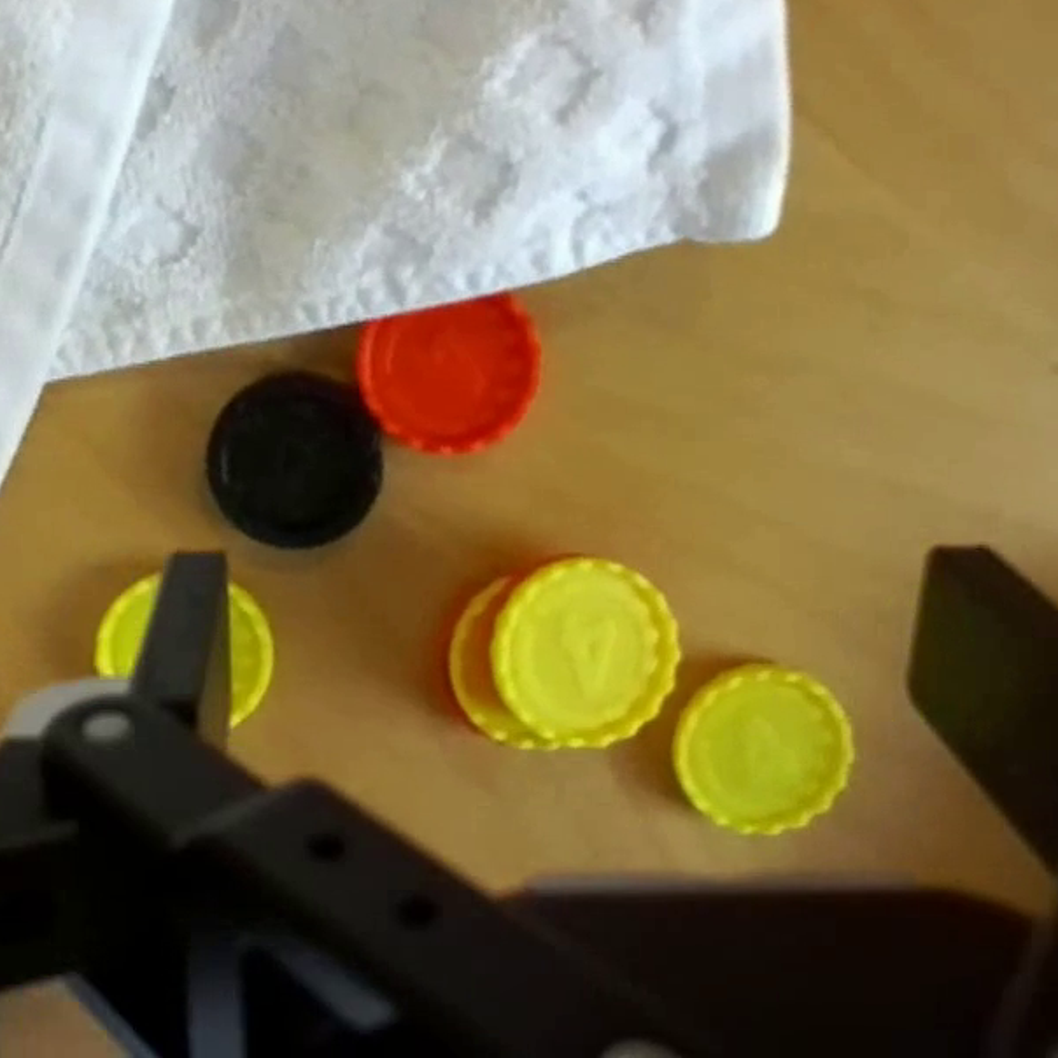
width of the yellow disc at x=764, y=748?
A) 3.3 cm
B) 6.5 cm
A)

would the stacked discs be more than 8.2 cm across
A) No
B) Yes
A)

the depth at the red disc at x=449, y=377?
A) 22.4 cm
B) 11.4 cm
A)

How far from the camera would you say the stacked discs is?
A) 21.5 cm
B) 34.1 cm
C) 13.6 cm
A)

